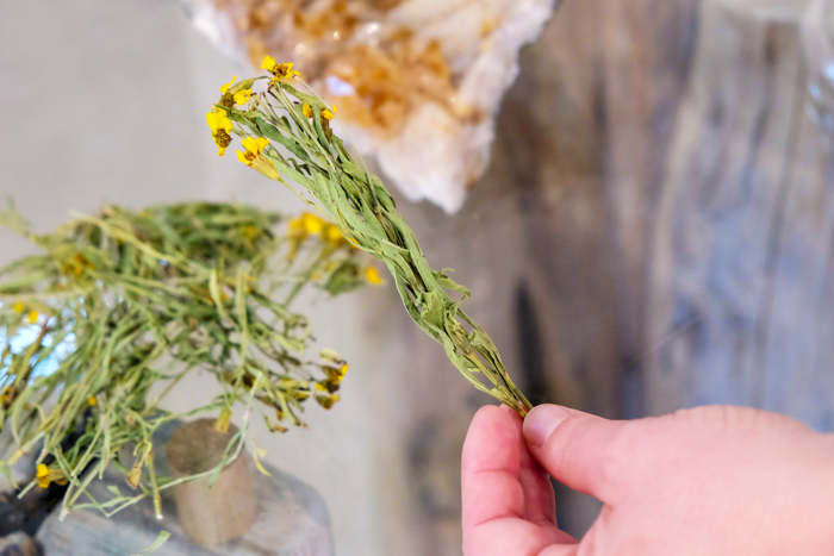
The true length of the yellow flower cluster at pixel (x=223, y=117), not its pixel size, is 2.4 centimeters.
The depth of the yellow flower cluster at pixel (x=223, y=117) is 21.4 centimeters.
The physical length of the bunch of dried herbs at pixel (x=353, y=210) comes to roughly 13.8 centimeters.
